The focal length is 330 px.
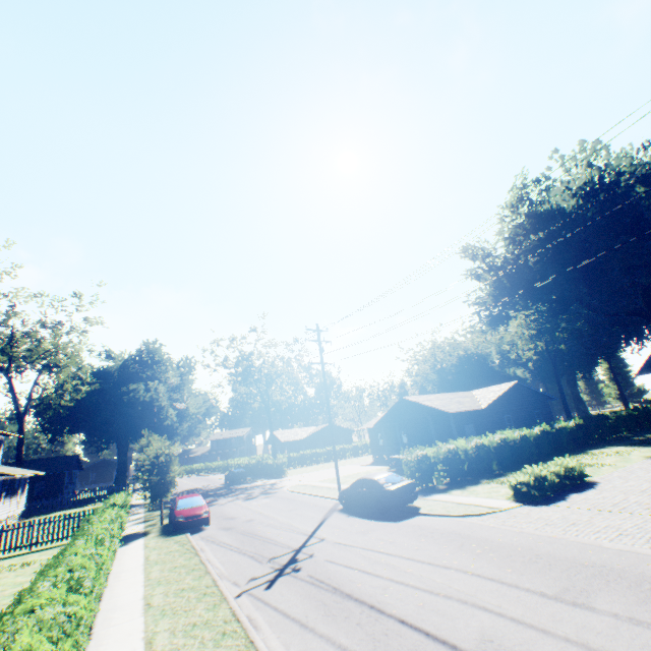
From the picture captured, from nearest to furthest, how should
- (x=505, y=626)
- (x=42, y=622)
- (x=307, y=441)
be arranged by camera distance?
1. (x=42, y=622)
2. (x=505, y=626)
3. (x=307, y=441)

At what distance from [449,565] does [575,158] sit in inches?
1865

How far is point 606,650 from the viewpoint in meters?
5.18

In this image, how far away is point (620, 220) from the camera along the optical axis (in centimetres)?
3519

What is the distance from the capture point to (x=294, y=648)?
253 inches

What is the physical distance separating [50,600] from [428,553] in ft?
31.0

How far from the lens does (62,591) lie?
5.95 meters

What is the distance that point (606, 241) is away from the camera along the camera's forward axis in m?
35.6

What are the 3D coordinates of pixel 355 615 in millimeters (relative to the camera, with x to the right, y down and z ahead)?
(667, 6451, 7230)

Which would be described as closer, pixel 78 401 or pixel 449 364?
pixel 78 401

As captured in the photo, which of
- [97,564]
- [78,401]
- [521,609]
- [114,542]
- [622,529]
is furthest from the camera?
[78,401]

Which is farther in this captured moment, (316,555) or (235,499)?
(235,499)

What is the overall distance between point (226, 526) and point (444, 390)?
54854mm

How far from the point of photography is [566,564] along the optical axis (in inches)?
321

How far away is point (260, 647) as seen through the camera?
6398mm

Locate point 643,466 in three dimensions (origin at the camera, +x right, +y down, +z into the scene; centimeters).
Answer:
(1744, 773, 1786)

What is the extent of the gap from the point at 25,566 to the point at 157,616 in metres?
13.2

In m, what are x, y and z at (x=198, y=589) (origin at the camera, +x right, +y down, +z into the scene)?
(-3.75, 7.81, 9.63)

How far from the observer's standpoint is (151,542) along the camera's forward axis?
16.2 meters

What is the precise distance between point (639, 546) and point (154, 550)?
57.6ft

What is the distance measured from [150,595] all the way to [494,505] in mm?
13293

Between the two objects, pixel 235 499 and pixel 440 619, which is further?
pixel 235 499

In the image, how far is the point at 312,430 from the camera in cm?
6738
